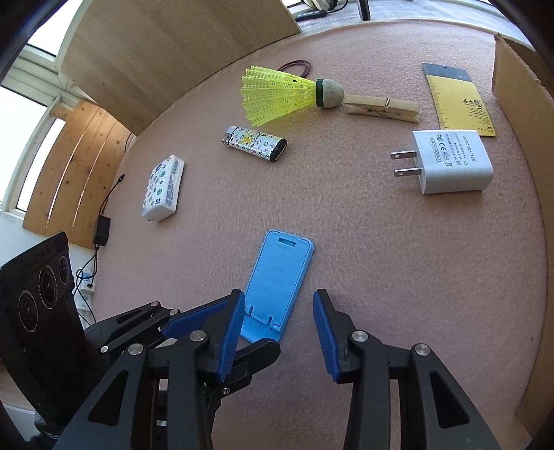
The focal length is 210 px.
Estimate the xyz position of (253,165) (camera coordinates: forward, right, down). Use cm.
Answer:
(18.2, -2.2, -6.7)

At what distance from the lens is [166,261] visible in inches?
8.65

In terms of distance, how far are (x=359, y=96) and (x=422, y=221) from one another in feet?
0.35

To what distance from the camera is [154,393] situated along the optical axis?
0.184 ft

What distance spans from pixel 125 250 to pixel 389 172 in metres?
0.39

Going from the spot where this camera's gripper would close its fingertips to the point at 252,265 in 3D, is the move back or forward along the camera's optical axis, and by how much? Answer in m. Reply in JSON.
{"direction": "forward", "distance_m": 0.028}

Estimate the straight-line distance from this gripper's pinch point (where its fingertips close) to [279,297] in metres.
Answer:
0.005

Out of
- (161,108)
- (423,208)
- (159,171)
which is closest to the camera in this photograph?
(423,208)

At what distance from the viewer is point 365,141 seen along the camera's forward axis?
13.3 centimetres

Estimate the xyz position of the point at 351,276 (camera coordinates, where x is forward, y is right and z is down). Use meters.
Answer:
(0.119, 0.043, 0.021)

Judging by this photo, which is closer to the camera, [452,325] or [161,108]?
[452,325]

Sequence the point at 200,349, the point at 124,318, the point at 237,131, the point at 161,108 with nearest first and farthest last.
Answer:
1. the point at 200,349
2. the point at 124,318
3. the point at 237,131
4. the point at 161,108

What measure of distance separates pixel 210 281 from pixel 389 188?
155 millimetres

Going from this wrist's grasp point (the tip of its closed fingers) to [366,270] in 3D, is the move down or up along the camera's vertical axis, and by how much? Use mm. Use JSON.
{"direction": "up", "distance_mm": 20}

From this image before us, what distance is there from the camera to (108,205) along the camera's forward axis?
47.4 cm

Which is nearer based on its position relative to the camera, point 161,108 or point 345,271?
point 345,271

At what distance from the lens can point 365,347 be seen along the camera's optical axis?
0.07 meters

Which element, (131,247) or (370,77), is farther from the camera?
(131,247)

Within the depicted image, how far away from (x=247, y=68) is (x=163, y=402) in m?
0.39

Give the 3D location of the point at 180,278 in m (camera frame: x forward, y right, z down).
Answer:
(0.199, -0.099, 0.038)

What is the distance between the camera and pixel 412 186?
4.34 inches

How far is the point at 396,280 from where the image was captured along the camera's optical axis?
4.12 inches

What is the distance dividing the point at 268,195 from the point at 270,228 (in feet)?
0.09

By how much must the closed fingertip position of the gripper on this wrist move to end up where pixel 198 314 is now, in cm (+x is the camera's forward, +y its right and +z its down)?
(0.4, -5.5, 1.4)

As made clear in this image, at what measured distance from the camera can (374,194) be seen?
123 mm

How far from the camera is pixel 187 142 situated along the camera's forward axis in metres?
0.27

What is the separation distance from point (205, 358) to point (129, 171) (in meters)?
0.54
